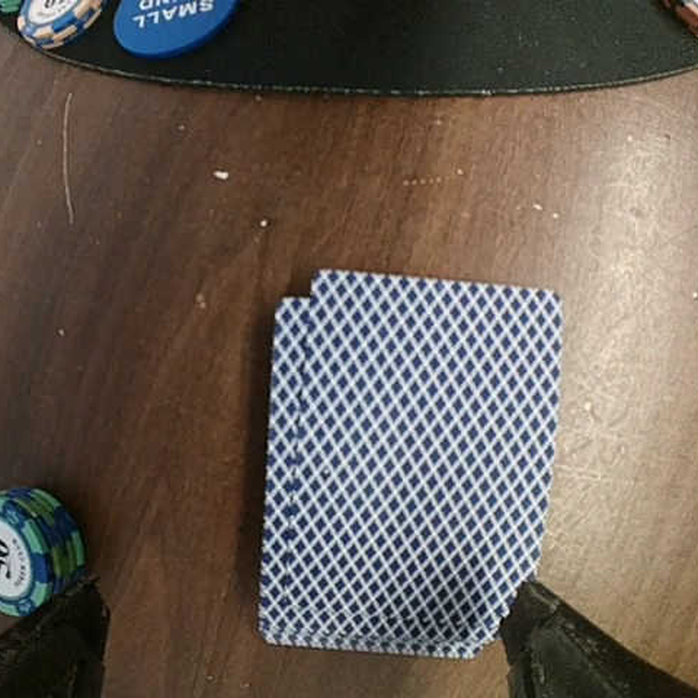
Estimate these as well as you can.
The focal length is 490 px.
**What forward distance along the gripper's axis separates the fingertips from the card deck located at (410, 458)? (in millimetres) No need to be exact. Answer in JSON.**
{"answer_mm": 31}

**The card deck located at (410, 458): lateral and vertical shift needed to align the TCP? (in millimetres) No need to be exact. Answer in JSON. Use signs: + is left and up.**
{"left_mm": -25, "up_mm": 20}

